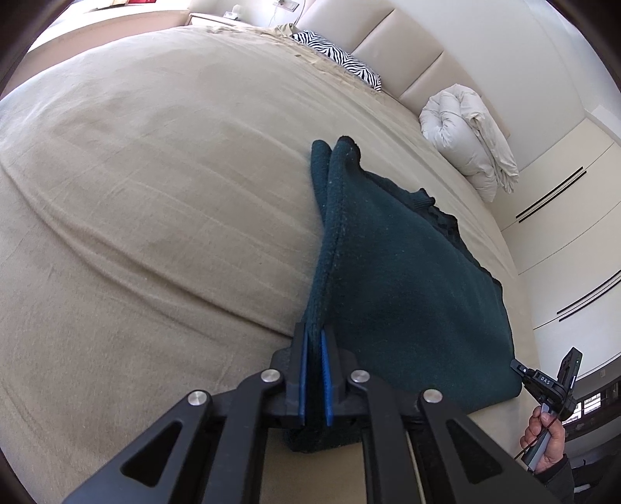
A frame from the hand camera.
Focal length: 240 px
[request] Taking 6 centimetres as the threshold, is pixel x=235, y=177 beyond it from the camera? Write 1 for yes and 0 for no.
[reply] 1
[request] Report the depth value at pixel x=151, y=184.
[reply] It's roughly 10.3 centimetres from the lens.
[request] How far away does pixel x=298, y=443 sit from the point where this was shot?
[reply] It's 9.1 centimetres away.
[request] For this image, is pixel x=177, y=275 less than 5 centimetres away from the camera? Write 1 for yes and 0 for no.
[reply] 0
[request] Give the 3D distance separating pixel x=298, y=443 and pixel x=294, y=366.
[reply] Around 4.9 centimetres.
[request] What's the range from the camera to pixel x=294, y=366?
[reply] About 8.4 centimetres.
